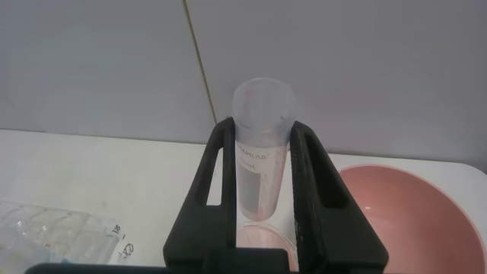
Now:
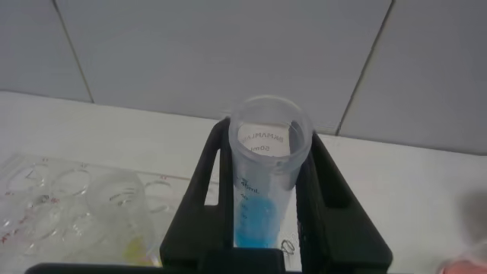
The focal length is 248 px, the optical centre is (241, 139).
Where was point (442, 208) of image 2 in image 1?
[276, 212]
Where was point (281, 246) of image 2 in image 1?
[121, 249]
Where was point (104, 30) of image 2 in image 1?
[15, 83]
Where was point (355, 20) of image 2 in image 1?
[172, 56]
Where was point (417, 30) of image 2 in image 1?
[224, 58]
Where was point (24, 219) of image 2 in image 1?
out of view
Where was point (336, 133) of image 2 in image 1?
hidden
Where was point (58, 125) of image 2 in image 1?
[11, 155]
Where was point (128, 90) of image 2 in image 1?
[55, 122]
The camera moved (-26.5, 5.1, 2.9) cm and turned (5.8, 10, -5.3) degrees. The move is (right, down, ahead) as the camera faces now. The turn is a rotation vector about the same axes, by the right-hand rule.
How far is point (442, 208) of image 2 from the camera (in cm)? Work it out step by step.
Same point in image 1: (276, 212)
Lens distortion: small
Corrected for the turn = (276, 212) rotated by (-5.8, -10, 5.3) degrees = (225, 241)
Shift in x = 225 − 442 = -217 px
Pixels from centre = 225 − 241 = -16 px
Depth = (focal length × move right − pixels from centre × move ahead) / shift = (248 × (-26.5) − (-16) × 2.9) / (-217) = (-6572 − (-46.4)) / (-217) = -6525.6 / (-217) = 30.1 cm
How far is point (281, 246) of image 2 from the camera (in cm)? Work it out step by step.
Same point in image 1: (121, 249)
Lens distortion: small
Corrected for the turn = (121, 249) rotated by (-5.8, -10, 5.3) degrees = (40, 280)
Shift in x = 40 − 281 = -241 px
Pixels from centre = 40 − 241 = -201 px
Depth = (focal length × move right − pixels from centre × move ahead) / shift = (248 × (-26.5) − (-201) × 2.9) / (-241) = (-6572 − (-582.9)) / (-241) = -5989.1 / (-241) = 24.9 cm
